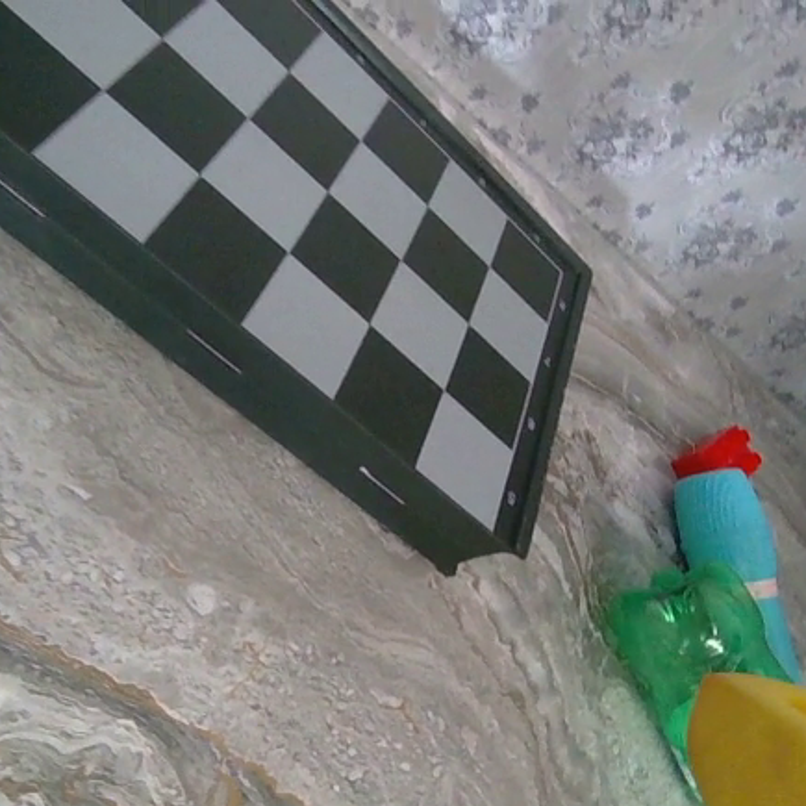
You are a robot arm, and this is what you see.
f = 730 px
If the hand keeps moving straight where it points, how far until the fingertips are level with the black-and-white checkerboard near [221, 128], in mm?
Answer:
213 millimetres
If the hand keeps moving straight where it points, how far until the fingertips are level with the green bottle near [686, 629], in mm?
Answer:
184 millimetres
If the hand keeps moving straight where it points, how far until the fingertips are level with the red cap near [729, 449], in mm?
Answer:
330 millimetres
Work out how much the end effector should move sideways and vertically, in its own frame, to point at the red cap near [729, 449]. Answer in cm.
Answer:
right 25.0 centimetres, then down 12.0 centimetres
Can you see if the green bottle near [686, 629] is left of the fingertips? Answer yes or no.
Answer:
no
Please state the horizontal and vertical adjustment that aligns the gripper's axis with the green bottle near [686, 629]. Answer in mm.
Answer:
right 161 millimetres, then down 137 millimetres
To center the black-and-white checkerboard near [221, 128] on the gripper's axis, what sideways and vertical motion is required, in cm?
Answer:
left 3.6 centimetres, then up 6.2 centimetres
